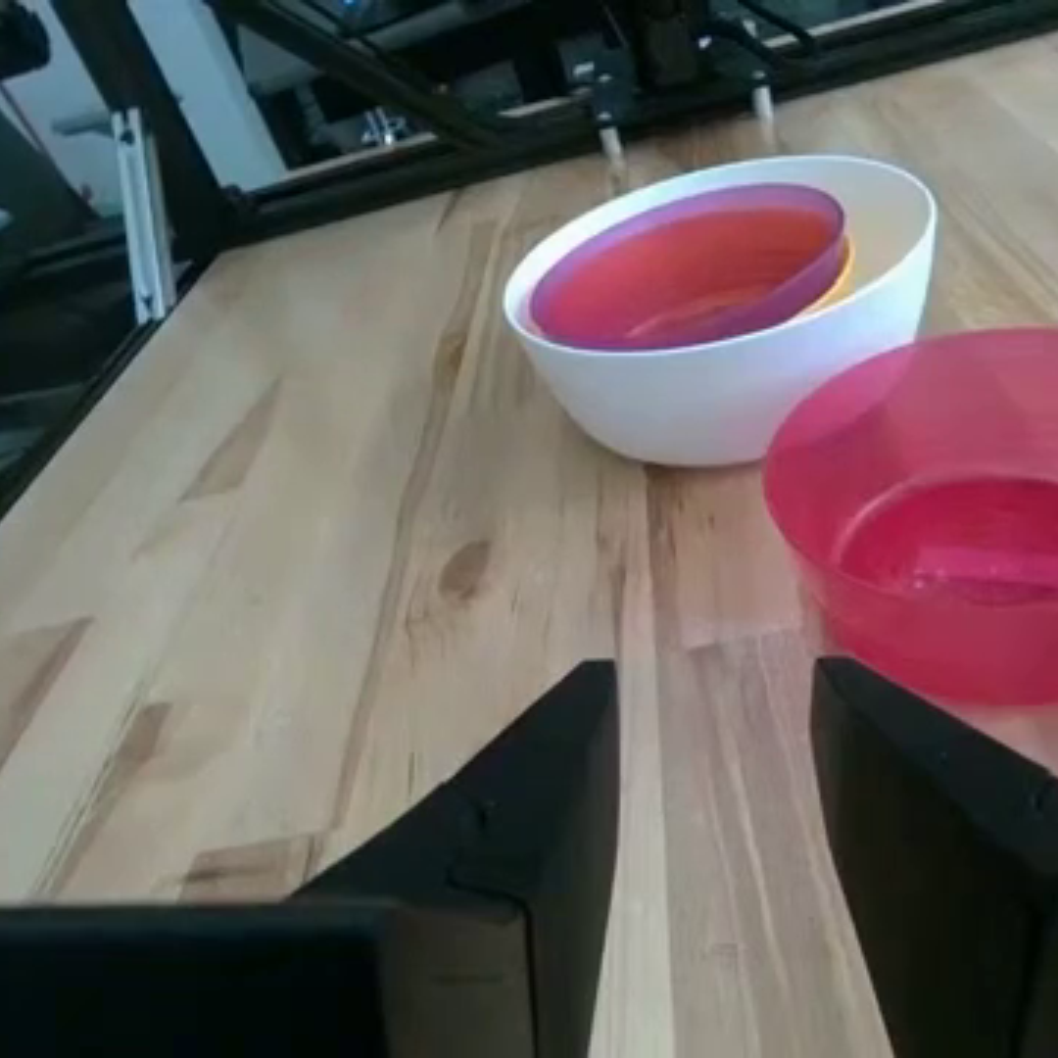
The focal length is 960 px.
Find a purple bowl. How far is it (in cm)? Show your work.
Location: (695, 268)
Edges: (531, 305), (844, 238)
Size in the image = √((844 − 531)² + (305 − 238)²) = 320 px
Actual size ≈ 11.9 cm
Distance from the camera = focal length × actual size ÷ size in the image = 960 × 11.9 ÷ 320 = 35.7 cm
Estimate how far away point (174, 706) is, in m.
0.309
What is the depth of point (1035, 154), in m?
0.488
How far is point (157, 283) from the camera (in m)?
0.626
